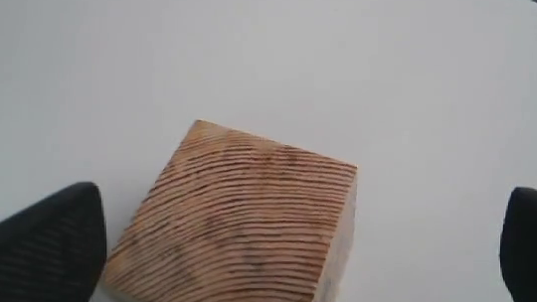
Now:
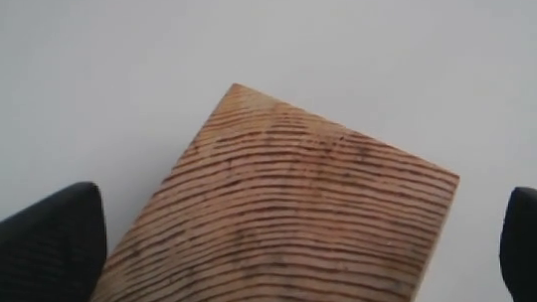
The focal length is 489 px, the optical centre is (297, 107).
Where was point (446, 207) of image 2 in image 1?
[349, 186]
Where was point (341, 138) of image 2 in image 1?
[277, 150]
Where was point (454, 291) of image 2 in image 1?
[369, 268]
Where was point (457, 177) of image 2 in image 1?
[356, 167]
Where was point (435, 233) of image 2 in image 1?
[343, 203]
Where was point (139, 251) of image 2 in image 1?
[137, 240]
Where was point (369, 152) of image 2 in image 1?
[296, 157]
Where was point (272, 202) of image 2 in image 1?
[232, 196]
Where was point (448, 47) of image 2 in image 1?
[352, 91]
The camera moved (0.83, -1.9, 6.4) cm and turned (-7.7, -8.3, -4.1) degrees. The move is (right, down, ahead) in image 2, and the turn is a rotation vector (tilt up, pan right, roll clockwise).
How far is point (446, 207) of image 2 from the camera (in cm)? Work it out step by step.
Same point in image 1: (349, 186)
Lens distortion: small
With the camera's turn undone = (349, 186) rotated by (7.7, 8.3, 4.1) degrees = (418, 127)
Disparity in y = 127 - 207 = -80 px
Pixels from centre = 127 - 107 = 20 px
Depth = (focal length · move down - pixels from centre · move ahead) / disparity = (489 · (-1.9) - 20 · 6.4) / (-80) = (-929.1 - 128) / (-80) = -1057.1 / (-80) = 13.2 cm
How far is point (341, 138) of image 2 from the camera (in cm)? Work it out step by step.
Same point in image 1: (277, 150)
Lens distortion: small
With the camera's turn undone = (277, 150) rotated by (7.7, 8.3, 4.1) degrees = (347, 85)
Disparity in y = 85 - 138 = -53 px
Pixels from centre = 85 - 107 = -22 px
Depth = (focal length · move down - pixels from centre · move ahead) / disparity = (489 · (-1.9) - (-22) · 6.4) / (-53) = (-929.1 - (-140.8)) / (-53) = -788.3 / (-53) = 14.9 cm
